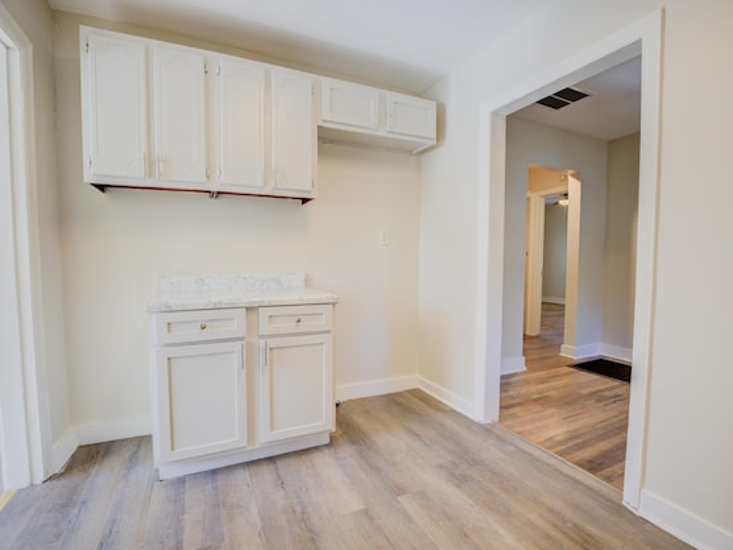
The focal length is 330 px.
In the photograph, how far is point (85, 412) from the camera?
74.3 inches

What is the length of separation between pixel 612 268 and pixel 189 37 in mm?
4682

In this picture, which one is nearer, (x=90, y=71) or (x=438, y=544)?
(x=438, y=544)

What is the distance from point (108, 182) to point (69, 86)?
65 centimetres

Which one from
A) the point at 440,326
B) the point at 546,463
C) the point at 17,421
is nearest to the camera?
the point at 17,421

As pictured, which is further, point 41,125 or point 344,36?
point 344,36

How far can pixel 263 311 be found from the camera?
175 cm

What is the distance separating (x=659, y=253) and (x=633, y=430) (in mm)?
776

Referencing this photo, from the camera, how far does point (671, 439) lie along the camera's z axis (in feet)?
4.69

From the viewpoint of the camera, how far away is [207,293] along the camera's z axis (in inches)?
80.2

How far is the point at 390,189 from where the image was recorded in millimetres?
2739

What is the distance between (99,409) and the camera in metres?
1.92

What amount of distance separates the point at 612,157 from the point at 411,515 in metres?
4.37

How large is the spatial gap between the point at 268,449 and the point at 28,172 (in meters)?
1.83

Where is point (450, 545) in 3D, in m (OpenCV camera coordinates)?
(0.32, 1.05, 1.31)

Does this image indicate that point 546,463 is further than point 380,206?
No

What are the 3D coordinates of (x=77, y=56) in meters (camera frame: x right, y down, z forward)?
(-1.63, -1.23, 1.79)

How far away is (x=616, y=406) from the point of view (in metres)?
2.65

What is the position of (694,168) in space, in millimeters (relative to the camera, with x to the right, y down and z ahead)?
(1250, -409, 1355)

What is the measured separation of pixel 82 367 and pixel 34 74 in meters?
1.56

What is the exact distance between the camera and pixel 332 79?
216 cm

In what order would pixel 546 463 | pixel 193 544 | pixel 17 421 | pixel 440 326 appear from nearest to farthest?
pixel 193 544
pixel 17 421
pixel 546 463
pixel 440 326

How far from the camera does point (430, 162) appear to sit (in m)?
2.74
